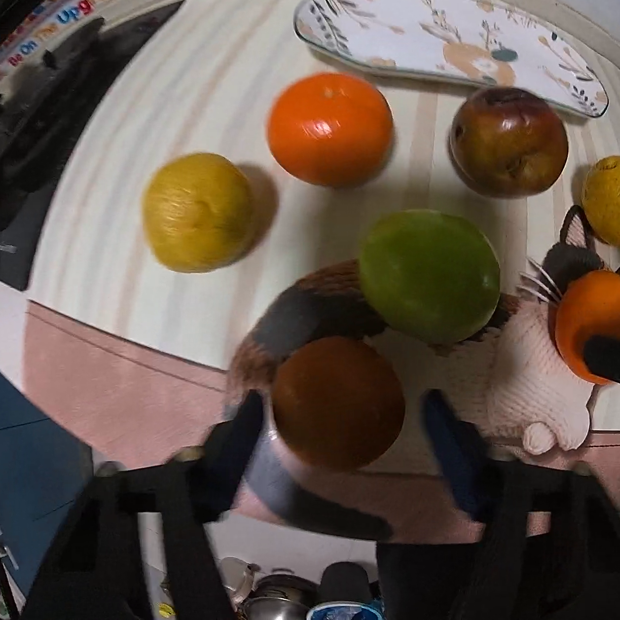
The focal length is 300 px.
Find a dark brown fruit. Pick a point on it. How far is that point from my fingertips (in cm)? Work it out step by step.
Where the fingertips would meet: at (341, 392), depth ≈ 13.1 cm
Dark brown fruit: at (339, 407), depth ≈ 10.3 cm
Forward = object depth - fingertip depth = 10.3 - 13.1 = -2.8 cm
Right of the fingertips ≈ -0.1 cm
Down from the fingertips ≈ -0.2 cm
Total distance = √(forward² + right² + down²) = √((-2.8)² + (-0.1)² + (-0.2)²) = 2.8 cm
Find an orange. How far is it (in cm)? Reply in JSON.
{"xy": [330, 124], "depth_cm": 11.2}
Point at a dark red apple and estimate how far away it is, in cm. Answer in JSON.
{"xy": [508, 142], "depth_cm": 10.6}
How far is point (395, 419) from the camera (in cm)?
11.2
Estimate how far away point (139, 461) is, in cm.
14.7
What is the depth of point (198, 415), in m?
0.15
